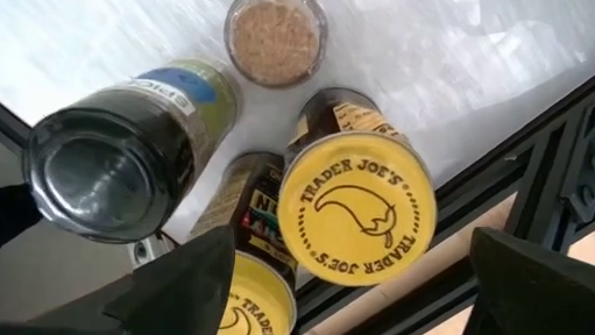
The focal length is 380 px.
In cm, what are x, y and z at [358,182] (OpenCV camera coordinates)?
(1.8, 0.4, 11.1)

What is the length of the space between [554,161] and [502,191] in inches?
1.40

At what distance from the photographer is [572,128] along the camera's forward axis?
17.5cm

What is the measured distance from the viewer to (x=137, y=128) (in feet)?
0.360

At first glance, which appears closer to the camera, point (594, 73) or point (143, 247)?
point (594, 73)

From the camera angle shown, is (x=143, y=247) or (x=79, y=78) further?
(x=143, y=247)

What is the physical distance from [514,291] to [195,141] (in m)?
0.106

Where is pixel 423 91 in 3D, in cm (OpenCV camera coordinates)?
(6.8, -4.1, 19.9)

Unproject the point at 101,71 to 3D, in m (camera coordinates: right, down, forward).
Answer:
(-0.102, -0.050, 0.205)

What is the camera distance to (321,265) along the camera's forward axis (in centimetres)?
12.2

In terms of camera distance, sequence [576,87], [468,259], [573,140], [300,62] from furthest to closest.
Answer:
[468,259], [576,87], [573,140], [300,62]

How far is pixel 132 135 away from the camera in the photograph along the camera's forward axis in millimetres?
108

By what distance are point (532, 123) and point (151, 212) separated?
197mm

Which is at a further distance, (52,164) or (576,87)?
(576,87)

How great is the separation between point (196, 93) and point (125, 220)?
0.188 feet

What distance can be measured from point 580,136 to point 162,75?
7.43 inches

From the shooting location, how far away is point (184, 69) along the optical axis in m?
0.166

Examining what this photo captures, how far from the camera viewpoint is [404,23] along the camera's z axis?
0.609ft

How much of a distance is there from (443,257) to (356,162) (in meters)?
0.162

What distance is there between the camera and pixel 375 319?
0.260 meters

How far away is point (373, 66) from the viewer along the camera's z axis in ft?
0.639

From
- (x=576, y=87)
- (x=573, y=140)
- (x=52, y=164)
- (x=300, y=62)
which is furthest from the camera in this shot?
(x=576, y=87)

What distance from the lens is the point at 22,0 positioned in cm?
19.2
